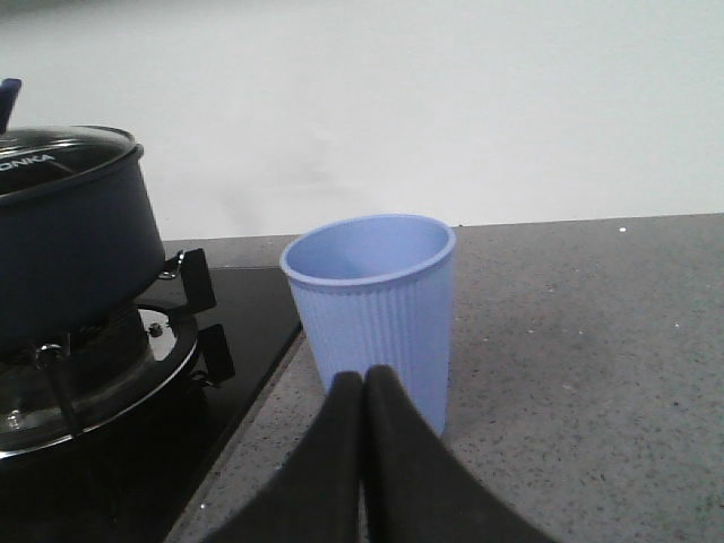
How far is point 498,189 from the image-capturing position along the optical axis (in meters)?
0.536

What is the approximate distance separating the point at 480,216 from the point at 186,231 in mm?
333

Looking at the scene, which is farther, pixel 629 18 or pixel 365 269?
pixel 629 18

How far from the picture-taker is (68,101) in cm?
60.1

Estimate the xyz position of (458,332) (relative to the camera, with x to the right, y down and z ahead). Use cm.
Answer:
(6.3, 5.0, 38.0)

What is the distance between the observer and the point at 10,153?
318 mm

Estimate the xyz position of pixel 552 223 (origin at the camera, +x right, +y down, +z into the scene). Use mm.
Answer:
(177, -35, 529)

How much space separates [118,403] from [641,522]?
282 millimetres

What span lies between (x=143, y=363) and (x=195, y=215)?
0.948 ft

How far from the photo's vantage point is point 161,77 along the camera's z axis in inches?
22.27

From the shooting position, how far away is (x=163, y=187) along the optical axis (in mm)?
621

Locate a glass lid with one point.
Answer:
[62,148]

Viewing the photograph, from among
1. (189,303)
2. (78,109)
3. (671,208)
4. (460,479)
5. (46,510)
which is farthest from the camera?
(78,109)

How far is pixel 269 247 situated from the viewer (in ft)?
1.901

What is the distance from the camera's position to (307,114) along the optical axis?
1.795 feet

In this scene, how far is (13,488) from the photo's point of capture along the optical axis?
28.8 cm

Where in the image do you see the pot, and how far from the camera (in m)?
[68, 250], 0.304 m

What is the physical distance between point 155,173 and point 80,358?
0.327 m

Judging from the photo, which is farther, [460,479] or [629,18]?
[629,18]
